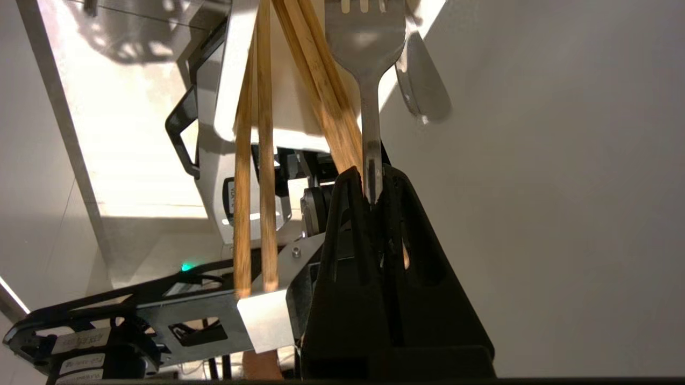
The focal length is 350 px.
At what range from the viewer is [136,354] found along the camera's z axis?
373 mm

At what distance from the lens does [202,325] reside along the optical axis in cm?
40.0

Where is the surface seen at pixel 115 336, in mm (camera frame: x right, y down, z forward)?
(-235, 150, 356)

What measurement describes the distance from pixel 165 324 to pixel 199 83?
1.139 ft

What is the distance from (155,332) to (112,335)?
41mm

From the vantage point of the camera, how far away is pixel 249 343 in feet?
1.398

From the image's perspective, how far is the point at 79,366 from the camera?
0.336 metres

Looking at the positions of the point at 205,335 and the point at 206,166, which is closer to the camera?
the point at 205,335

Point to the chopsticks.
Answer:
[266, 161]

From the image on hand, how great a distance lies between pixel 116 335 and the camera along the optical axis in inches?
14.05

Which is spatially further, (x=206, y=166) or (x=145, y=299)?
(x=206, y=166)

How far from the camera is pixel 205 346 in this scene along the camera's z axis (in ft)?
1.374

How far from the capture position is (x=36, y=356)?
35.8 cm

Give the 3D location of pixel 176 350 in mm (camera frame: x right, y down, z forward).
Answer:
(-200, 191, 414)

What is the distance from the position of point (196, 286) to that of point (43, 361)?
0.175 metres

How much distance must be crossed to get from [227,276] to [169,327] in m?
0.090

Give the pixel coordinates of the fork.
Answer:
(368, 79)

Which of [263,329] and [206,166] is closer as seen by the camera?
[263,329]

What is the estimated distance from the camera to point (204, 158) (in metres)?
0.646
